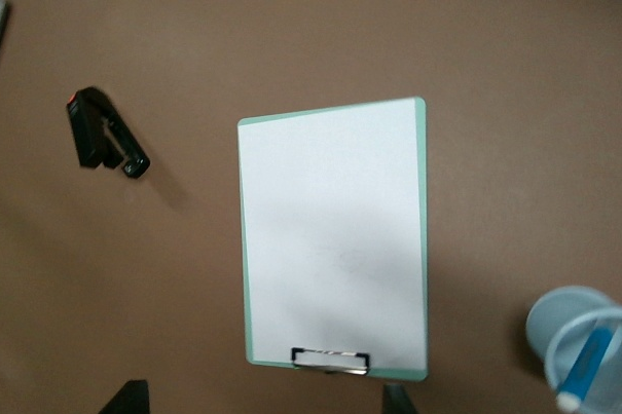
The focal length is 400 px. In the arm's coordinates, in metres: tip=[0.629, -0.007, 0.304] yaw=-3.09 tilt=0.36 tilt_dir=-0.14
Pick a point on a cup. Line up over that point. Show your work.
Cup: at (561, 321)
Where the gripper would land: (376, 287)
Error right in the picture ≈ 0.163 m
Error up in the picture ≈ -0.011 m
Picture right, in the arm's axes = (cos(yaw), sin(yaw)) = (cos(-3.09), sin(-3.09)) = (-0.999, -0.052)
Picture up, in the arm's axes = (-sin(yaw), cos(yaw)) = (0.052, -0.999)
Move = error right × picture right + error up × picture up = 0.163 × (-0.999, -0.052) + (-0.011) × (0.052, -0.999) = (-0.163, 0.003) m
Goal = tip + move = (0.629, -0.007) + (-0.163, 0.003) = (0.466, -0.004) m
Length of the move = √((-0.163)² + 0.003²) = 0.163 m
Lined up to begin with (within 0.02 m)? 0.163 ≥ 0.02, so no
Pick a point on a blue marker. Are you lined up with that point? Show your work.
Blue marker: at (575, 387)
Where the gripper would land: (376, 287)
Error right in the picture ≈ 0.166 m
Error up in the picture ≈ -0.058 m
Picture right, in the arm's axes = (cos(yaw), sin(yaw)) = (cos(-3.09), sin(-3.09)) = (-0.999, -0.052)
Picture up, in the arm's axes = (-sin(yaw), cos(yaw)) = (0.052, -0.999)
Move = error right × picture right + error up × picture up = 0.166 × (-0.999, -0.052) + (-0.058) × (0.052, -0.999) = (-0.169, 0.049) m
Goal = tip + move = (0.629, -0.007) + (-0.169, 0.049) = (0.460, 0.042) m
Length of the move = √((-0.169)² + 0.049²) = 0.176 m
Lined up (within 0.02 m)? 0.176 ≥ 0.02, so no
